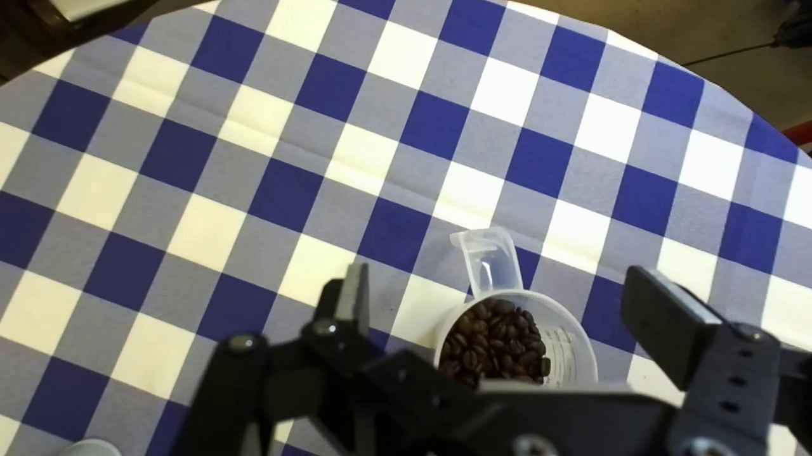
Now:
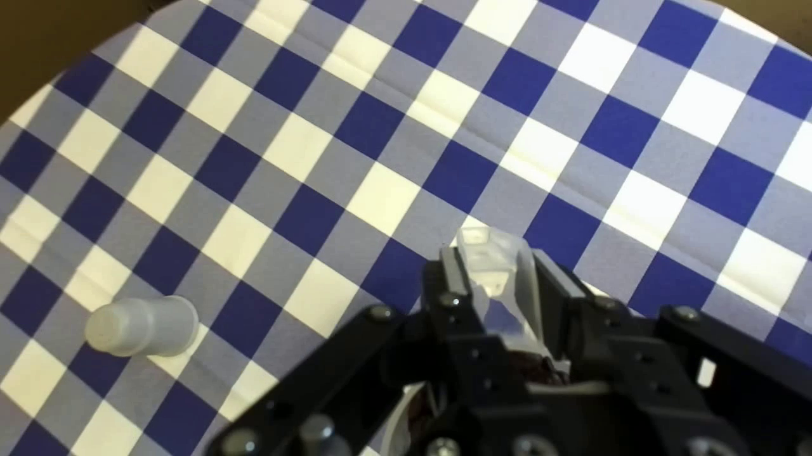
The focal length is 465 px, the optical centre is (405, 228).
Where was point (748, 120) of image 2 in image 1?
[648, 135]
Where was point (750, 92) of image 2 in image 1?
[644, 109]
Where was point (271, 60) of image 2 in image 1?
[155, 136]
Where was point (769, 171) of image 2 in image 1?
[674, 181]
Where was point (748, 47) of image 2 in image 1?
[635, 65]
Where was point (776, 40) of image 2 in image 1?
[657, 57]
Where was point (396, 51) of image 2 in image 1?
[300, 109]
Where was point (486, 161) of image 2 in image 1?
[419, 213]
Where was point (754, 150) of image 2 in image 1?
[658, 163]
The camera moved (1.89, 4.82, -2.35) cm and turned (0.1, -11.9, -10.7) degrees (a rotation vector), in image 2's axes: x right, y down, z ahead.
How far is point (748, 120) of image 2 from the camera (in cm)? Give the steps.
In image 1: (648, 135)
Lens distortion: small
Without the rotation = (648, 135) rotated by (-0.1, 11.9, 10.7) degrees = (804, 186)
Parallax in y = 186 - 120 = 66 px
Pixels from centre = 186 - 228 = -42 px
Depth = (focal length × move down - pixels from centre × move ahead) / parallax = (465 × 4.82 - (-42) × (-2.35)) / 66 = (2241.3 - 98.7) / 66 = 2142.6 / 66 = 32.5 cm
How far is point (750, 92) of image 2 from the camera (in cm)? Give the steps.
In image 1: (644, 109)
Lens distortion: small
Without the rotation = (644, 109) rotated by (-0.1, 11.9, 10.7) degrees = (804, 155)
Parallax in y = 155 - 92 = 63 px
Pixels from centre = 155 - 228 = -73 px
Depth = (focal length × move down - pixels from centre × move ahead) / parallax = (465 × 4.82 - (-73) × (-2.35)) / 63 = (2241.3 - 171.55) / 63 = 2069.75 / 63 = 32.9 cm
